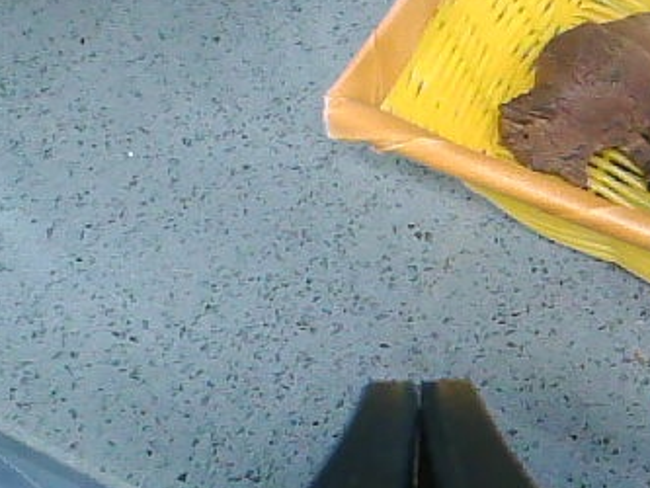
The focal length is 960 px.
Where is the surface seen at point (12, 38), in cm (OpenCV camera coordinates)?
(-12.8, -8.5, 41.0)

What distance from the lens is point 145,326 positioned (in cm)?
33.1

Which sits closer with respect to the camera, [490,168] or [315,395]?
[490,168]

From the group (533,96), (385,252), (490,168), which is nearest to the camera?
(490,168)

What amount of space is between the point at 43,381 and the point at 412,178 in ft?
0.47

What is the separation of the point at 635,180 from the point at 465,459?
24.4cm

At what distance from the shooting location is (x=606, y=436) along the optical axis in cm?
28.8

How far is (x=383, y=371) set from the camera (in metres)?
0.31

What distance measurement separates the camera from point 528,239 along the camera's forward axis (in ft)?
1.07

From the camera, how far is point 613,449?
0.937 ft

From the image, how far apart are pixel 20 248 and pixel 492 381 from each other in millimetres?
174

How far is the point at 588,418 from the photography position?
0.957ft

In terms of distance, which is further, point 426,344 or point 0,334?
point 0,334

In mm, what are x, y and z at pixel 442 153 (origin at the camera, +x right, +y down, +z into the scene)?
(31, -24, 251)

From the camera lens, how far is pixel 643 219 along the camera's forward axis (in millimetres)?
233

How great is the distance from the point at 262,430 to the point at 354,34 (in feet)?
0.55

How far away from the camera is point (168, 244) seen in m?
0.35

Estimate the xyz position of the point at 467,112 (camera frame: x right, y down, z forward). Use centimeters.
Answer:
(4.7, -4.3, 31.1)

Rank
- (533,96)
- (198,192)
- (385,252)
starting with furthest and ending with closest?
(198,192), (385,252), (533,96)

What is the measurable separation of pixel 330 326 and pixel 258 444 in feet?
0.15

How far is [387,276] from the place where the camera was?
1.075 feet

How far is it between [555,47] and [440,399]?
9.24 inches

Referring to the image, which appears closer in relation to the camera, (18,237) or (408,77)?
(408,77)
